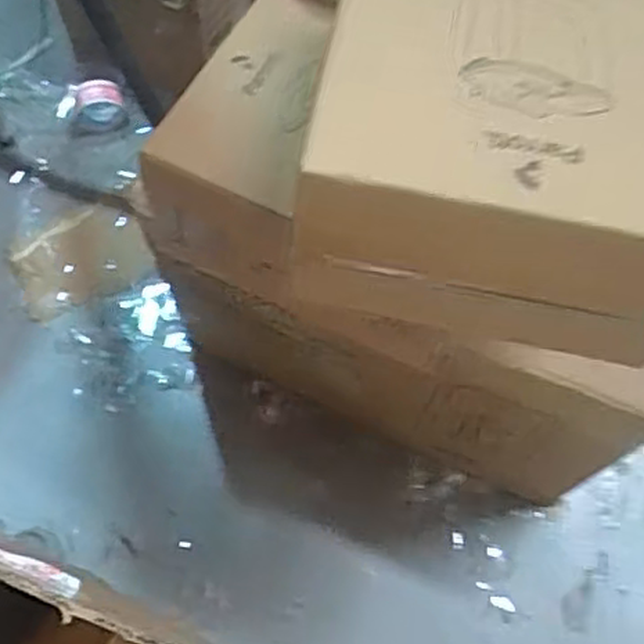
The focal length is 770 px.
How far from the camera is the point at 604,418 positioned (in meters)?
0.799

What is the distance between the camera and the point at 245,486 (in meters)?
1.187

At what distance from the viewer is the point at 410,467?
1158 mm

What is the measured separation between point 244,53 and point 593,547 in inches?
33.88

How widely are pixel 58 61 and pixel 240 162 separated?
3.146 feet

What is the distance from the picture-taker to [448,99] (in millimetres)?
475

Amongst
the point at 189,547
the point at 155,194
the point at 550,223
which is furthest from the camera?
the point at 189,547

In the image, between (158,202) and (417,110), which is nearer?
(417,110)

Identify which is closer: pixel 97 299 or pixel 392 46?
pixel 392 46

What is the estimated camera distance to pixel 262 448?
3.916 feet

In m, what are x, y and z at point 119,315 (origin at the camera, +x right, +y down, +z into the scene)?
(-0.328, -0.016, 1.255)

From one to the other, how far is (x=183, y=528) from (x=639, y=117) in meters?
0.916

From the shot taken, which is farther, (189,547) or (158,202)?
(189,547)

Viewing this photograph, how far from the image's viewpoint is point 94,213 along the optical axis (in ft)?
4.379

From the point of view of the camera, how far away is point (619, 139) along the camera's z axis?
451mm

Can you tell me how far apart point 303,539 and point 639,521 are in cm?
48.6

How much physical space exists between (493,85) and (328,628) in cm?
87.4

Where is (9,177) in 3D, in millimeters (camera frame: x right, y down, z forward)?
(-570, -265, 1376)

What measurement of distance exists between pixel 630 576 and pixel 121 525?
0.729m

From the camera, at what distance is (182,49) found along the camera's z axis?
1.431 metres

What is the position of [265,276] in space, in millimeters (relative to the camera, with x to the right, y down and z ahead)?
(-54, -46, 725)

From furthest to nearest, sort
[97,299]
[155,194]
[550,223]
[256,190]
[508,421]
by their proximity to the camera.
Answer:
[97,299] > [508,421] > [155,194] > [256,190] > [550,223]

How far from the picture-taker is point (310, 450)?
1.186m
